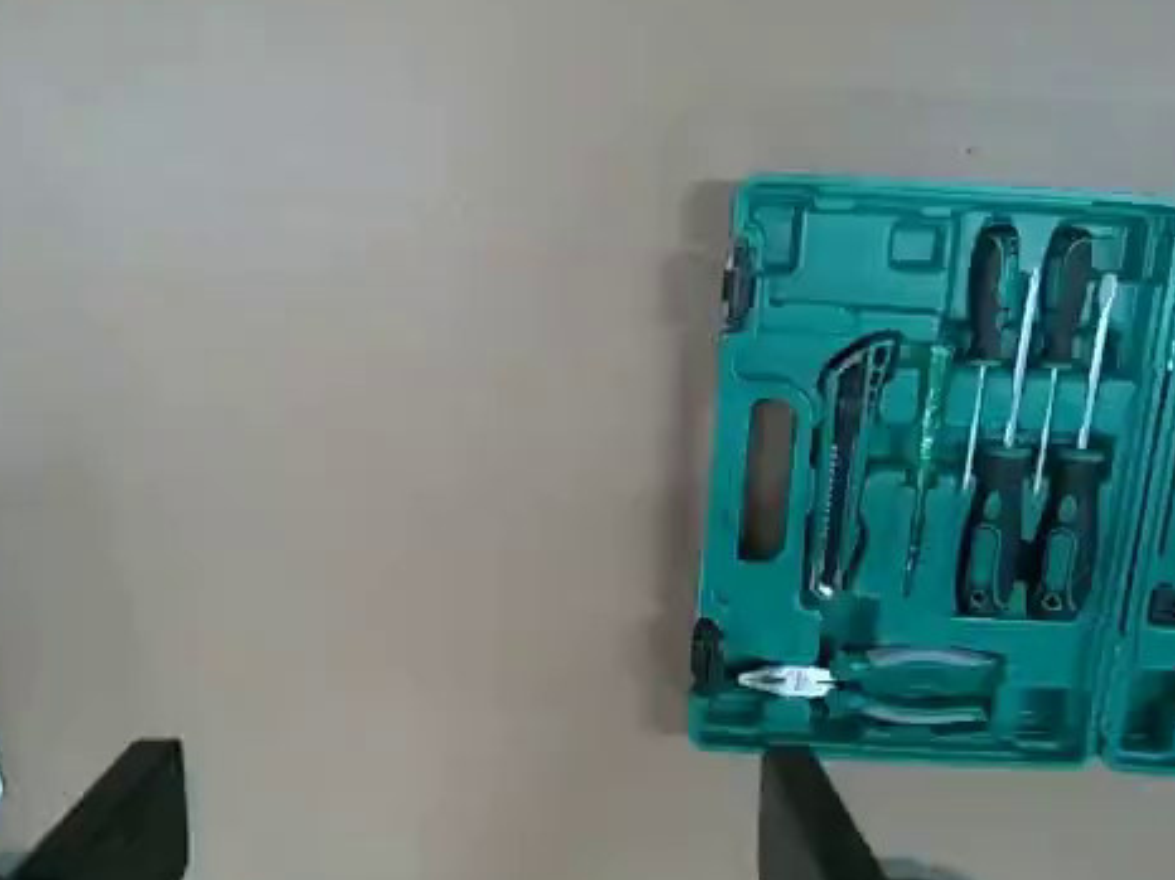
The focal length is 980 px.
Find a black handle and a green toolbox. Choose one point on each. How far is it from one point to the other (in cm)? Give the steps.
Black handle: pixel (989, 561), depth ≈ 59.4 cm
Green toolbox: pixel (1022, 497), depth ≈ 58.5 cm
Difference across the image ≈ 4.2 cm
Depth difference = 59.4 − 58.5 = 0.9 cm
Distance = √(difference across the image² + depth difference²) = √(4.2² + 0.9²) = 4.3 cm
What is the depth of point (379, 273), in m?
0.591
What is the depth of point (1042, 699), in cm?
61.6
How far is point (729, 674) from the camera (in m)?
0.617
